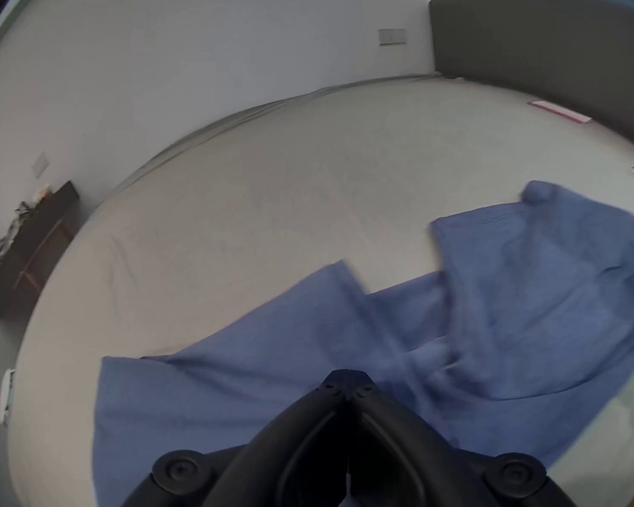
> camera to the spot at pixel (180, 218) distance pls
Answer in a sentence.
The spot at pixel (180, 218) sits 34.7 centimetres from the camera.
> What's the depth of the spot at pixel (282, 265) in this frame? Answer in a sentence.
The estimated depth of the spot at pixel (282, 265) from the camera is 20.5 centimetres.
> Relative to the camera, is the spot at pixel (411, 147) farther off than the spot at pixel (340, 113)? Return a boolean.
false
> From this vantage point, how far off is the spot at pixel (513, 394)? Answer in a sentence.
The spot at pixel (513, 394) lies at roughly 8.7 centimetres from the camera.
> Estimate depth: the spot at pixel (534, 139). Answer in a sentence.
Measured from the camera, the spot at pixel (534, 139) is 28.3 centimetres away.
